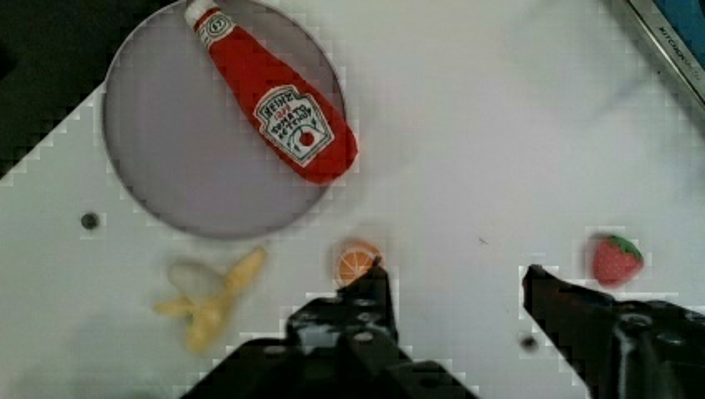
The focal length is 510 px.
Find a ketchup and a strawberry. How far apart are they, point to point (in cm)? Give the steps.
Ketchup: pixel (275, 103), depth ≈ 46.6 cm
Strawberry: pixel (617, 258), depth ≈ 54.0 cm
Gap in the image plane ≈ 37.8 cm
Depth gap = 54.0 - 46.6 = 7.4 cm
Distance = sqrt(gap in the image plane^2 + depth gap^2) = sqrt(37.8^2 + 7.4^2) = 38.5 cm
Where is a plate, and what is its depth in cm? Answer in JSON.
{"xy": [167, 167], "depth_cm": 53.3}
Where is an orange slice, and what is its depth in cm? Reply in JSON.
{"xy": [356, 260], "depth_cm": 54.6}
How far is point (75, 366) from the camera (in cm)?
54.7
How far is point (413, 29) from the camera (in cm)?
54.1
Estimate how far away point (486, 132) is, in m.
0.55
